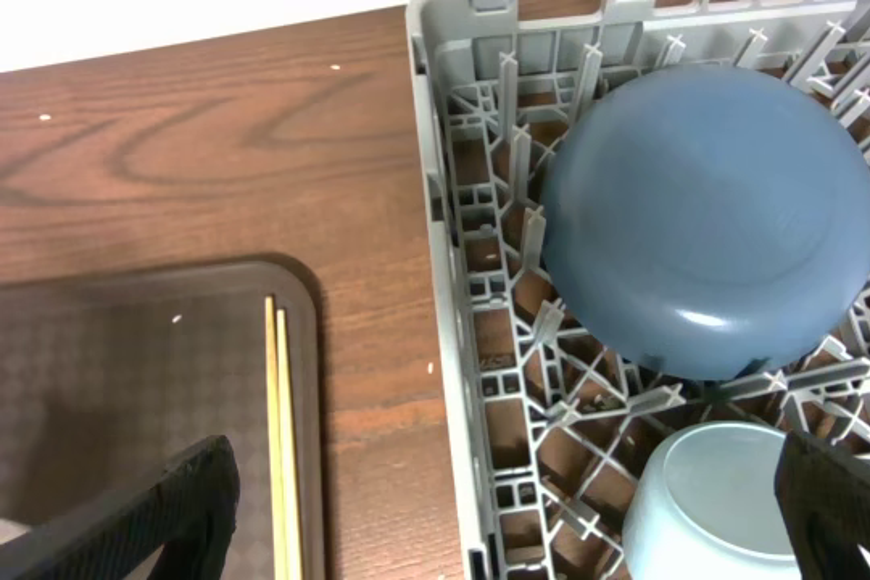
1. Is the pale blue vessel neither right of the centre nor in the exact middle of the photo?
no
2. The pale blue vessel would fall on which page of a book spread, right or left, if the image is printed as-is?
right
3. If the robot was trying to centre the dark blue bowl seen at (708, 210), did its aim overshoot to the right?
no
